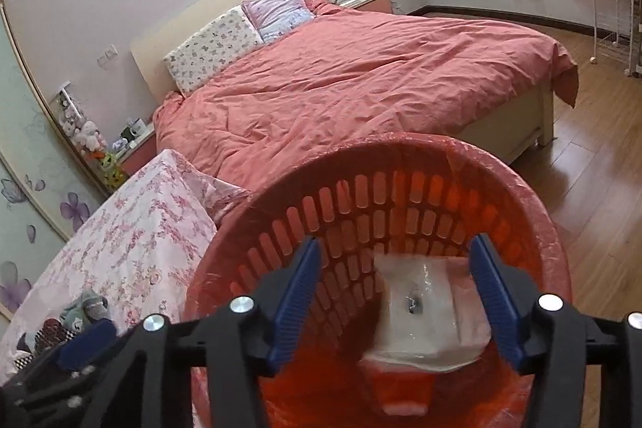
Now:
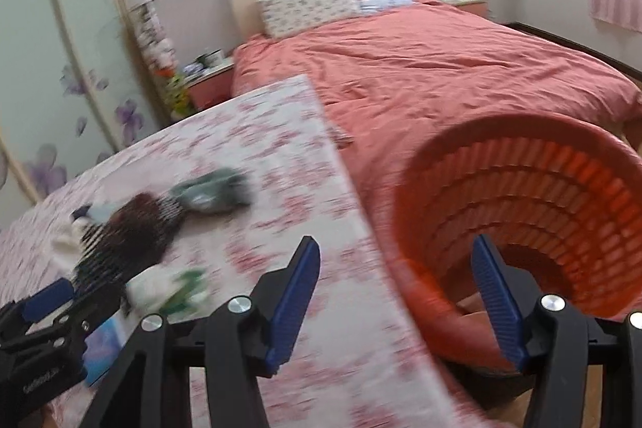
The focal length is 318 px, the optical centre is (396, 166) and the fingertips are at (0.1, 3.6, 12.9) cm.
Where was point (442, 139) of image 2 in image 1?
[257, 209]
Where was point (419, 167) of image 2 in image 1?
[234, 252]
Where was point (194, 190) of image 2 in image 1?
[72, 314]
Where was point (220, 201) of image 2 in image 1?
[86, 324]
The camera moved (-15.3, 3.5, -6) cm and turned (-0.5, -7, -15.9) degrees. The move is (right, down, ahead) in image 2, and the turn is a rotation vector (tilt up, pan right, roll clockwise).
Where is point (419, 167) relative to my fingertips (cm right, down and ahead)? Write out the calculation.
In image 1: (234, 252)
Lens distortion: too large to triangulate
Depth by eye ≈ 33.2 cm
Right of the camera = (x - centre x) × depth / focal length = (419 - 396) × 33.2 / 318 = 2.4 cm
Down from the camera = (y - centre y) × depth / focal length = (167 - 166) × 33.2 / 318 = 0.1 cm
Offset = (right, down, depth) - fingertips = (2.4, 0.1, 33.2) - (0.1, 3.6, 12.9) = (2.3, -3.5, 20.3) cm
Between the fingers? no
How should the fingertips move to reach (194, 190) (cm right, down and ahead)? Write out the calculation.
In image 1: (72, 314)
Lens distortion: too large to triangulate
Depth by eye ≈ 27.6 cm
Right of the camera ≈ -20.6 cm
Down from the camera ≈ 2.5 cm
Offset = (right, down, depth) - fingertips = (-20.6, 2.5, 27.6) - (0.1, 3.6, 12.9) = (-20.7, -1.1, 14.7) cm
Between the fingers? no
